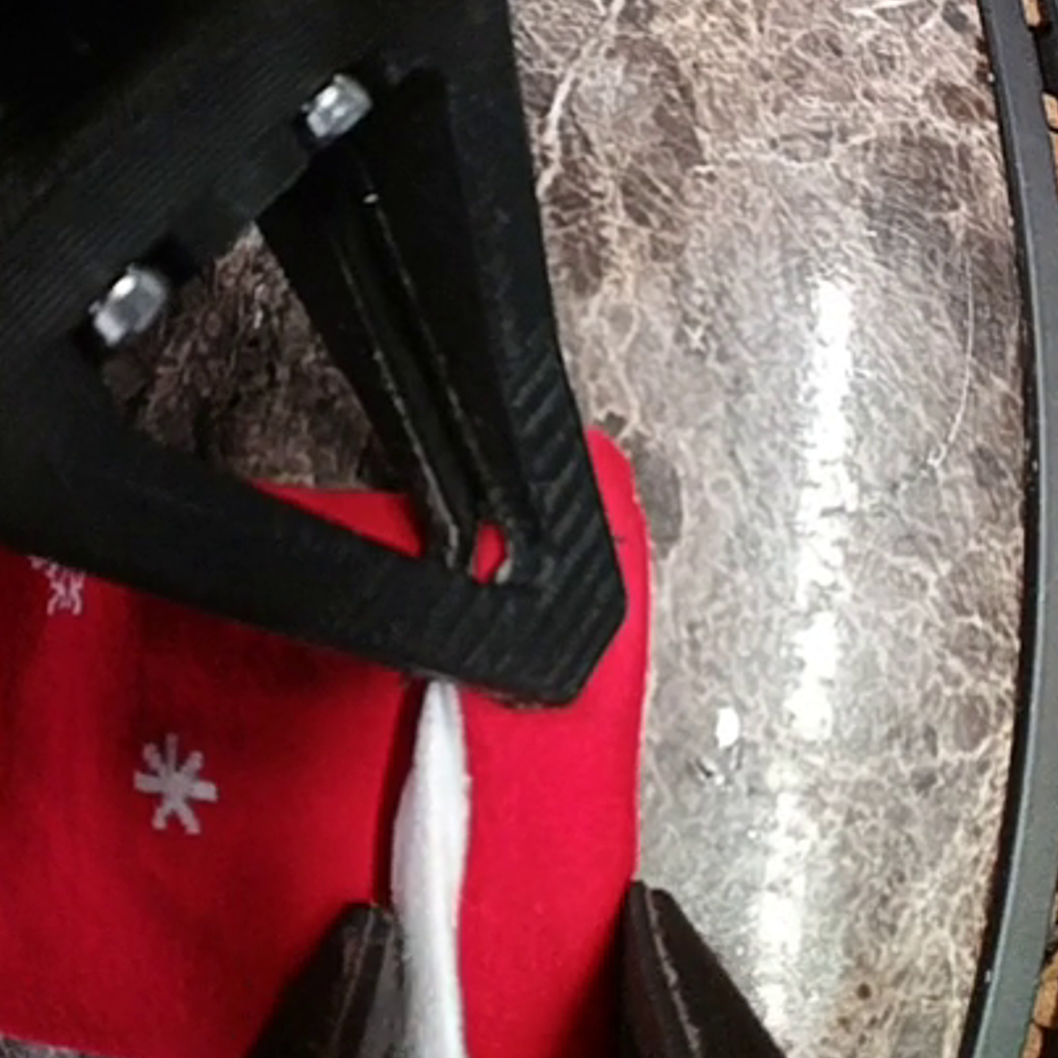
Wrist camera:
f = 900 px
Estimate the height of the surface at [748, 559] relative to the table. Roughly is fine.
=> about 0 mm
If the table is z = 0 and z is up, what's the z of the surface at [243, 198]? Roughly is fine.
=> about 66 mm
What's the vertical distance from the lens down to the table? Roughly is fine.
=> about 115 mm
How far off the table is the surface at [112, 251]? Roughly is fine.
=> about 71 mm
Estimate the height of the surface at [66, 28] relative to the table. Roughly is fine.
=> about 80 mm
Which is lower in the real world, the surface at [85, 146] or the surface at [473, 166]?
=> the surface at [473, 166]
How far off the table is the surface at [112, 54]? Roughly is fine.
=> about 77 mm
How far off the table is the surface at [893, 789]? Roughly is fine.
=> about 0 mm
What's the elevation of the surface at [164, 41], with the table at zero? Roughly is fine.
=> about 75 mm
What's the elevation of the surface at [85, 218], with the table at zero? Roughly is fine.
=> about 74 mm
